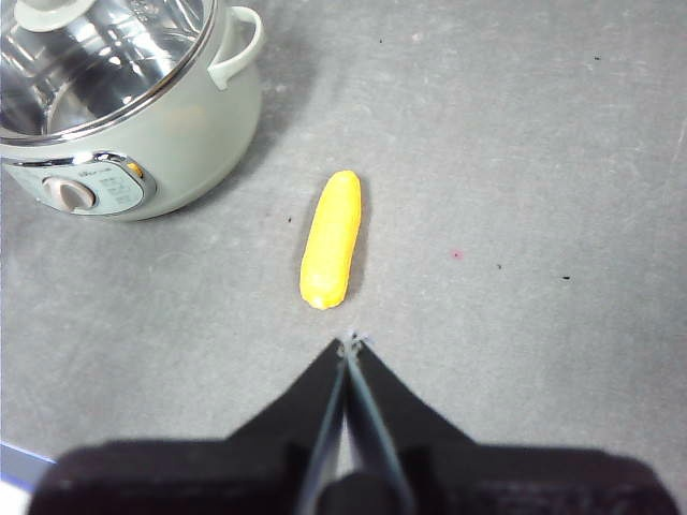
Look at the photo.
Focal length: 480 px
Give me the range from the camera to the corn. Answer in inches. Roughly is fine. 16
Measured side to side, is the corn larger than 3 in? Yes or no? no
